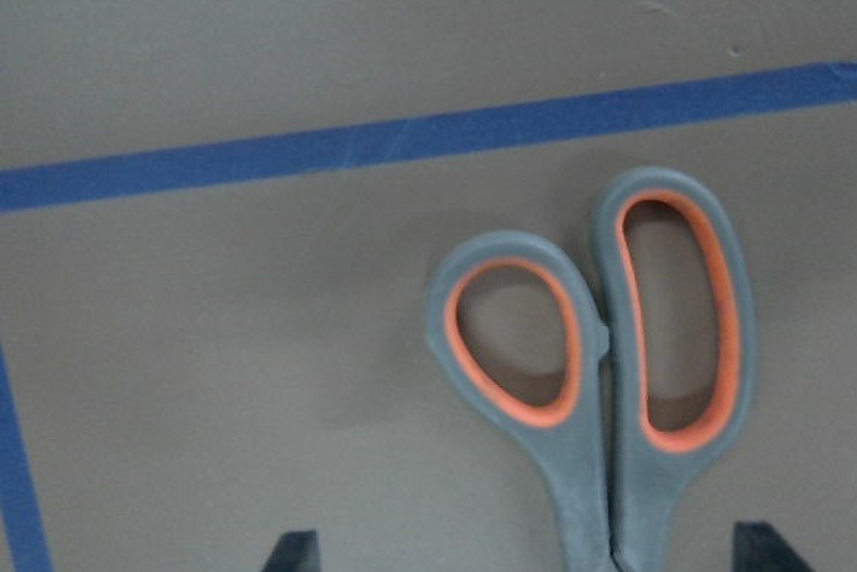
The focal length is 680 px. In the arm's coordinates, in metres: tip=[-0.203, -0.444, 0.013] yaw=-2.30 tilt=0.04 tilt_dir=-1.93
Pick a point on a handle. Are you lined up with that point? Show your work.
Handle: pixel (658, 461)
Spot straight below the gripper: (514, 513)
Gap right in the image ≈ 0.035 m
Gap up in the image ≈ 0.016 m
Image right, in the arm's axes = (cos(yaw), sin(yaw)) = (cos(-2.30), sin(-2.30)) = (-0.666, -0.746)
Image up, in the arm's axes = (-sin(yaw), cos(yaw)) = (0.746, -0.666)
Move = gap right × image right + gap up × image up = 0.035 × (-0.666, -0.746) + 0.016 × (0.746, -0.666) = (-0.011, -0.037) m
Goal = tip + move = (-0.203, -0.444) + (-0.011, -0.037) = (-0.214, -0.481) m
Length of the move = √((-0.011)² + (-0.037)²) = 0.039 m
Lined up (within 0.02 m)? 0.039 ≥ 0.02, so no
